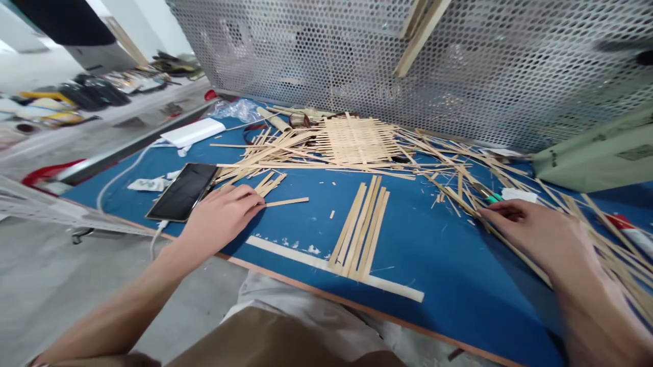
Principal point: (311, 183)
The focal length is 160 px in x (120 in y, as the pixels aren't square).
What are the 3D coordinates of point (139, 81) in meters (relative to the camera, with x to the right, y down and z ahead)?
(-0.693, -0.548, 0.649)

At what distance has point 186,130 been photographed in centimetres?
42.2

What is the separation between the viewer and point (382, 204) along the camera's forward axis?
33.3 cm

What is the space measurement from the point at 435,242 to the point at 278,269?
10.92 inches

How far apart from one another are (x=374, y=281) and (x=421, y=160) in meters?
0.397

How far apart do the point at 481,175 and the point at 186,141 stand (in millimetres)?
757

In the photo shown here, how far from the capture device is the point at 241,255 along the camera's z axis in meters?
0.263

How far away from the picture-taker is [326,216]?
0.312 m

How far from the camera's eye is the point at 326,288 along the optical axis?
236 millimetres

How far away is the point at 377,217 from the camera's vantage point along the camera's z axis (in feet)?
1.033

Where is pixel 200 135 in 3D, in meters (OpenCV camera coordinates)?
(-0.296, -0.172, 0.428)

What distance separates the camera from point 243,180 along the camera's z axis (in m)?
0.356

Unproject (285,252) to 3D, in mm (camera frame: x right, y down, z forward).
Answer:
(-43, 148, 264)

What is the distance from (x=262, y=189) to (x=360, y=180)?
0.221 metres

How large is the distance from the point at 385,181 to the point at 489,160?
328 millimetres

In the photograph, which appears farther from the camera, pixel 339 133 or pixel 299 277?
pixel 339 133

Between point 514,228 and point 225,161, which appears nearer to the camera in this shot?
point 514,228

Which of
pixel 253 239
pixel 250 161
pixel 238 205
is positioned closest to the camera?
pixel 238 205

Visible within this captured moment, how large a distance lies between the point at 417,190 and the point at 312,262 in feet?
0.972

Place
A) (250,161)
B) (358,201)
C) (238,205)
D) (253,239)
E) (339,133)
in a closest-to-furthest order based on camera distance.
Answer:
(238,205) → (253,239) → (358,201) → (250,161) → (339,133)

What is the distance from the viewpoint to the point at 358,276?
0.804 feet

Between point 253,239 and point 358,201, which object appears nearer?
point 253,239

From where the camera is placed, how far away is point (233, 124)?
0.505 metres
